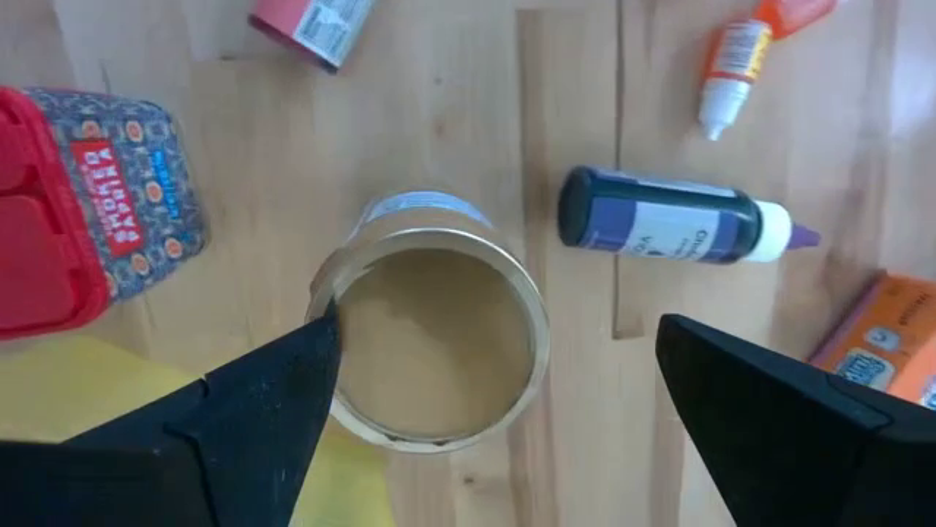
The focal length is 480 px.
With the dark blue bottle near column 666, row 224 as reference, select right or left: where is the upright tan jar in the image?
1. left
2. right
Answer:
1
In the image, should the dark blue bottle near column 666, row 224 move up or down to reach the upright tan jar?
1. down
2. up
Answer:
1
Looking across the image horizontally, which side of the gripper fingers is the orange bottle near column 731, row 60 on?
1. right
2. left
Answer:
1
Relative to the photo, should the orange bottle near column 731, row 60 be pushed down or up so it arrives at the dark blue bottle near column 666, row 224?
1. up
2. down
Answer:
2
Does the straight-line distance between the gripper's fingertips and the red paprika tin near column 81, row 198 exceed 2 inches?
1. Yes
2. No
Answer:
1
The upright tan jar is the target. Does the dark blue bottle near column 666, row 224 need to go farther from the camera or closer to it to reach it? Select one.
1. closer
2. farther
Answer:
1
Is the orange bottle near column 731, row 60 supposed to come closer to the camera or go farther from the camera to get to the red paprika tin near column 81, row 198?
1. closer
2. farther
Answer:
1
